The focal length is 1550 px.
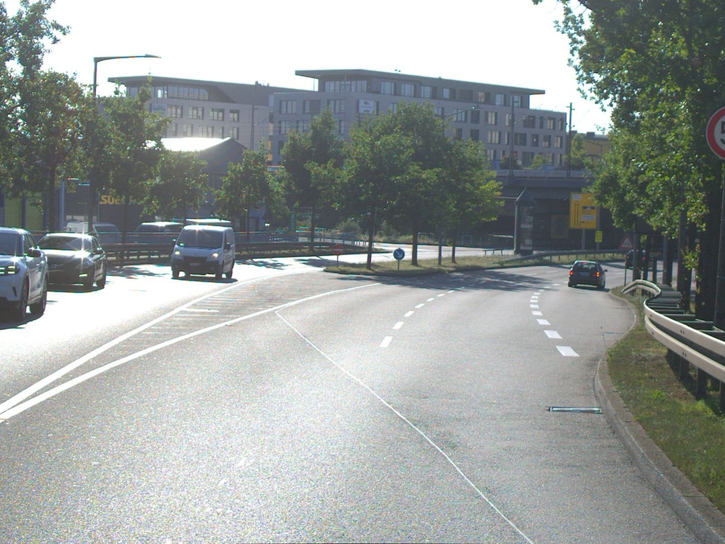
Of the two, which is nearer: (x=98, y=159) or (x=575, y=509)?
(x=575, y=509)

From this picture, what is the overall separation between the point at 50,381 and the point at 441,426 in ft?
15.1

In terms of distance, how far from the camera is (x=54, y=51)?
46029 millimetres

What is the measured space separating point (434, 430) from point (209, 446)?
8.43 feet

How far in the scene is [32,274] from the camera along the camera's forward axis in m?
26.8

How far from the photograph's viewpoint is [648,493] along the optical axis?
33.7 feet

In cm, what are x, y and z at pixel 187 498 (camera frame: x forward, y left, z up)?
(936, 105, -136)

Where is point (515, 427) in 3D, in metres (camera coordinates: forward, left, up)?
(13.91, -1.37, -1.38)

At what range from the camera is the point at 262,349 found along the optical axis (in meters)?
22.6

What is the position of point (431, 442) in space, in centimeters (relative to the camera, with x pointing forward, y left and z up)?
(1231, -55, -134)

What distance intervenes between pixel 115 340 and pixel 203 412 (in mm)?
9018

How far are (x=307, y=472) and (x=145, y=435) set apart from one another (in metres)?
2.12

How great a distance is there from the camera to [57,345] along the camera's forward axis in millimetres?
21260

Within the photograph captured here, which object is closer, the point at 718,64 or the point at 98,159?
the point at 718,64

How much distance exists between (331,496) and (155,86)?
6225cm

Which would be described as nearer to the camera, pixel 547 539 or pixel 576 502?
pixel 547 539

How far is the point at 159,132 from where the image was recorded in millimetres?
71637

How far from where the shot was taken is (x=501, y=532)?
28.5 ft

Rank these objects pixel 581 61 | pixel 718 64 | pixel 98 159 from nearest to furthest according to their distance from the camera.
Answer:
pixel 718 64 → pixel 581 61 → pixel 98 159

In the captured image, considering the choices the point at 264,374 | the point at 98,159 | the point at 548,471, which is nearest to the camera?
the point at 548,471

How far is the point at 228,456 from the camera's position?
1115 cm

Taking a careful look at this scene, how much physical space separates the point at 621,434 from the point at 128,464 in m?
4.95

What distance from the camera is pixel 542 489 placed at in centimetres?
1022
